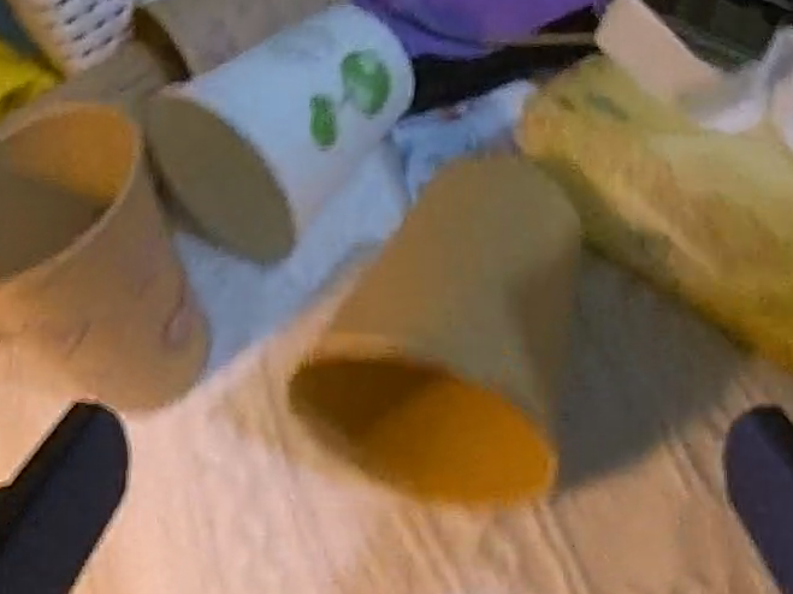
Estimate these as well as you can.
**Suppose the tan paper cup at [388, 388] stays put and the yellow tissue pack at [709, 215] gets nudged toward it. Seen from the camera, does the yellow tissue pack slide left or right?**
left

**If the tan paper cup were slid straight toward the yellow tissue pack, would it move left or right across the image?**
right

